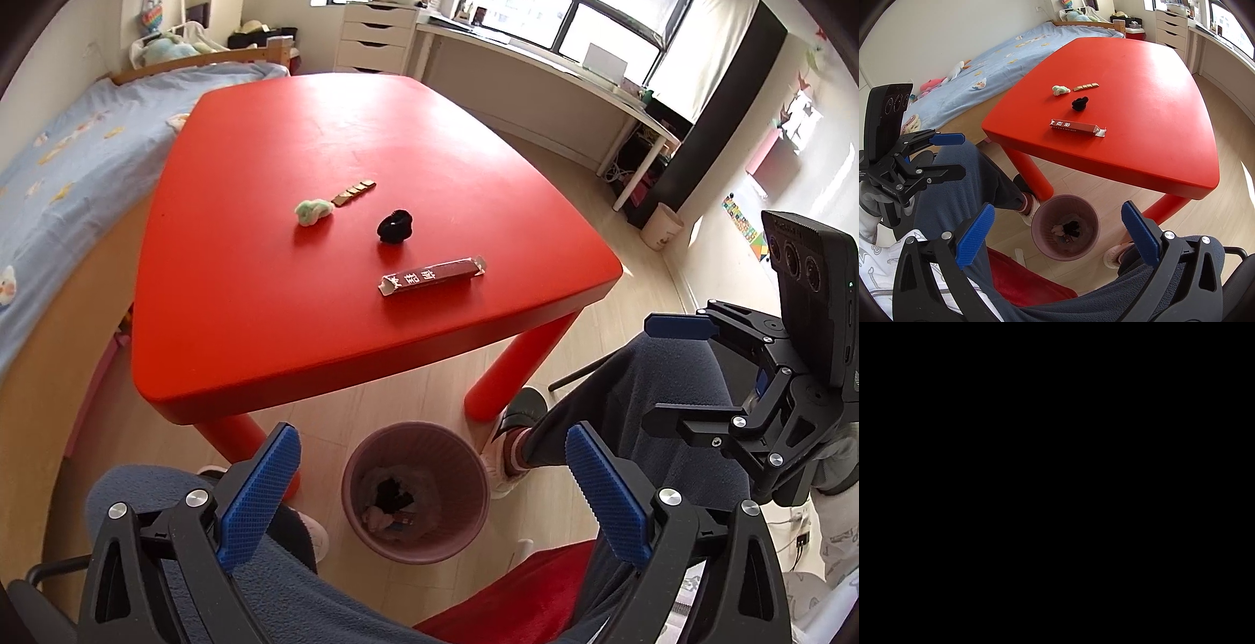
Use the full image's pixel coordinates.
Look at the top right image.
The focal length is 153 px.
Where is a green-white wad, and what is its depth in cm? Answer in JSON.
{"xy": [1060, 90], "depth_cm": 31.0}
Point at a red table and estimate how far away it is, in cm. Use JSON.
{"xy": [1143, 139], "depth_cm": 21.3}
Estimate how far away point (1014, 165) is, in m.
0.49
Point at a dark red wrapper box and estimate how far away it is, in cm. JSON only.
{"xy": [1076, 127], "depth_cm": 23.6}
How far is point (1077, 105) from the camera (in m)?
0.27
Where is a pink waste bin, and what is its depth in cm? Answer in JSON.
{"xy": [1065, 227], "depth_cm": 59.2}
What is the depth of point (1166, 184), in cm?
17.8
